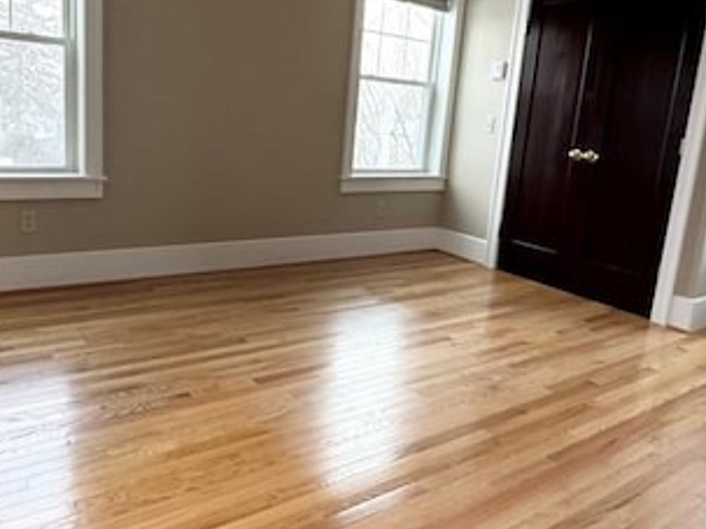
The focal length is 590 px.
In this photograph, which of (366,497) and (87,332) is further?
(87,332)

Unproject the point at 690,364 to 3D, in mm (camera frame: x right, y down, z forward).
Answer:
(1700, 497, 3127)

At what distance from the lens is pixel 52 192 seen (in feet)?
10.7

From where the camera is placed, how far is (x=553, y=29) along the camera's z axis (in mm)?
4164

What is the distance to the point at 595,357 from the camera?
3097 millimetres

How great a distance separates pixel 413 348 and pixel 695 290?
1847 mm

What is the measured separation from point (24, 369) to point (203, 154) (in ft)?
6.01

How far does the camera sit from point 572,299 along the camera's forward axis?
4.10 meters

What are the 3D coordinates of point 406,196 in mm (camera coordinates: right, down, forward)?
(432, -586, 4981)

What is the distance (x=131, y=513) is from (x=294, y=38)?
323 centimetres

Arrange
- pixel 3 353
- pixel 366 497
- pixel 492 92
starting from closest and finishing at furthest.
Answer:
pixel 366 497
pixel 3 353
pixel 492 92

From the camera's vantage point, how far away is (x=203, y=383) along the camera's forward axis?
2.42m

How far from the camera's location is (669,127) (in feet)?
11.9

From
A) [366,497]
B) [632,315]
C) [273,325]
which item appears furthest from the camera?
[632,315]

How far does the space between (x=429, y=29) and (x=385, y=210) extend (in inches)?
60.5

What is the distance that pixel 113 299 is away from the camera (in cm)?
328

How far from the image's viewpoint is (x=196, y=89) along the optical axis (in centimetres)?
361

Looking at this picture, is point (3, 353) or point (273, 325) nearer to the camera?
point (3, 353)

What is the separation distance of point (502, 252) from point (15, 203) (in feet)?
11.3

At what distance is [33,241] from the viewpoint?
3.29 metres

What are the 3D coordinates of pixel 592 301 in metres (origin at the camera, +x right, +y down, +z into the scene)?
(1.59, 0.24, 4.07)

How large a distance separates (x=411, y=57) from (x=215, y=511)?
13.0ft
